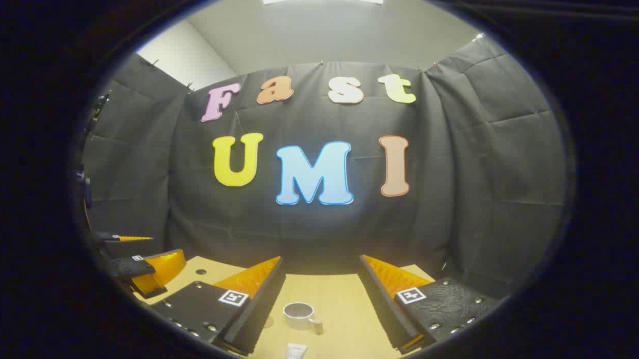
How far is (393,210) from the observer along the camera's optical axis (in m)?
0.65

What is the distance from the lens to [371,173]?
666 millimetres

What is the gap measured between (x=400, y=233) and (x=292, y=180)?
1.767ft

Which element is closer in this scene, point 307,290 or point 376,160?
point 307,290

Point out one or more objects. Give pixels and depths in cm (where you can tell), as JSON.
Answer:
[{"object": "toothpaste", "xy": [295, 352]}, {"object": "tabletop", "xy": [342, 301], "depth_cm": 40.7}, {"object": "cup", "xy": [300, 314]}]

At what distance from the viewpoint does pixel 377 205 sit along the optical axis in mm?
650

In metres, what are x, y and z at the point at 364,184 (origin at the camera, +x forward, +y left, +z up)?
(0.661, -0.179, -0.018)

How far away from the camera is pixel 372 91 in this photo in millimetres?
737

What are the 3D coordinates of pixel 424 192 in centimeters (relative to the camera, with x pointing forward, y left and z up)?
(64.9, -46.7, -5.6)

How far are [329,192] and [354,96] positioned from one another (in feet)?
1.83

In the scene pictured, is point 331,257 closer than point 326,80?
Yes

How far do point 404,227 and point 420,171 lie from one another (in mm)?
292

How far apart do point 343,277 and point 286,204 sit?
0.42 m

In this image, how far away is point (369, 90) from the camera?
2.426 feet

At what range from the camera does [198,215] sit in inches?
28.29

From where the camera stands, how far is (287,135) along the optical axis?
733mm

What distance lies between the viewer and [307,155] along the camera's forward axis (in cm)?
70.6
